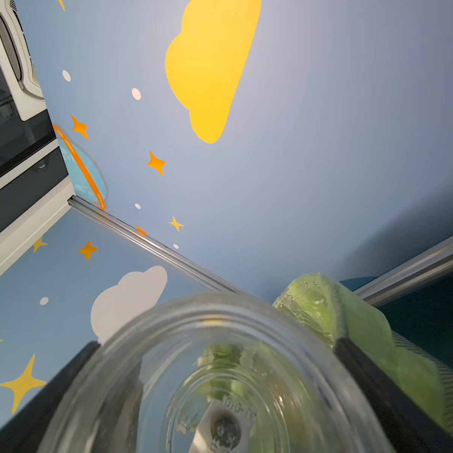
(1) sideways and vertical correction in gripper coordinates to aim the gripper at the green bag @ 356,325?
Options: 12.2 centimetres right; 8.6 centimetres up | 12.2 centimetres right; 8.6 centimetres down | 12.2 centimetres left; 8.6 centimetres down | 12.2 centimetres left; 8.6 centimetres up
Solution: 12.2 centimetres right; 8.6 centimetres down
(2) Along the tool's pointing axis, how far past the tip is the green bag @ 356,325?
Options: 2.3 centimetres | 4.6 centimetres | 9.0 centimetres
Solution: 9.0 centimetres
